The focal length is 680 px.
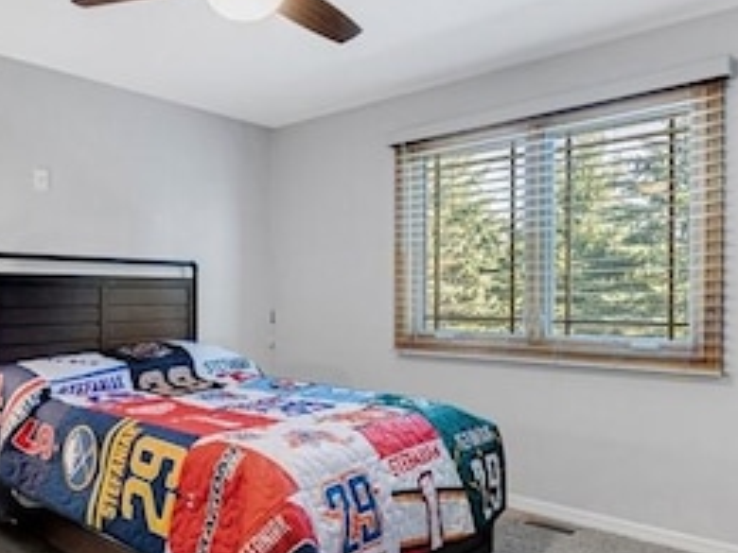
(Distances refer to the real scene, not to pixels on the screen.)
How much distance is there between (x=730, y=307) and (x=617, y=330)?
1.62ft

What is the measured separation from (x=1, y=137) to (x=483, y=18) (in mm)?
2547

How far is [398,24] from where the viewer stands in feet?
10.9

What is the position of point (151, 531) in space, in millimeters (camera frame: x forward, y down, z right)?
(2177, 870, -755)

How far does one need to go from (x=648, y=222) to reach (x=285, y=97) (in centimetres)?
224

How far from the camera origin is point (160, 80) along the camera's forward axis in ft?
13.0

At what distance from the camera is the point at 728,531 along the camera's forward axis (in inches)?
133

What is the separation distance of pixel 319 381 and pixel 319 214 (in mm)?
1188

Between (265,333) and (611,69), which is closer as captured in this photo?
(611,69)

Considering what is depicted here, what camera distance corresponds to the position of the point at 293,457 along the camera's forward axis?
2087mm

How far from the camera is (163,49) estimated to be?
3.46 metres

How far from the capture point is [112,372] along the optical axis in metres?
3.25

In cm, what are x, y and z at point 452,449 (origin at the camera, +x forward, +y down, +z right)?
(274, 69, 29)

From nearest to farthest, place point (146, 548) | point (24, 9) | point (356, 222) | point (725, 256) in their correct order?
1. point (146, 548)
2. point (24, 9)
3. point (725, 256)
4. point (356, 222)

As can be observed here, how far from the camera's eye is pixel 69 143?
148 inches

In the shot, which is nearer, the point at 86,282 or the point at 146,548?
the point at 146,548

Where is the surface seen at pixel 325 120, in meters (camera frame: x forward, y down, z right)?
(4.82, -1.10, -0.37)

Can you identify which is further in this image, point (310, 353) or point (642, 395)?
point (310, 353)

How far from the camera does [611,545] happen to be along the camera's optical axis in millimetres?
3452

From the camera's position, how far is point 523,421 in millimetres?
3945

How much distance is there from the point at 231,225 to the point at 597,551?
3.01m

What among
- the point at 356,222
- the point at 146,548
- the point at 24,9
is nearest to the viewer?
the point at 146,548

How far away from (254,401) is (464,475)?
985mm
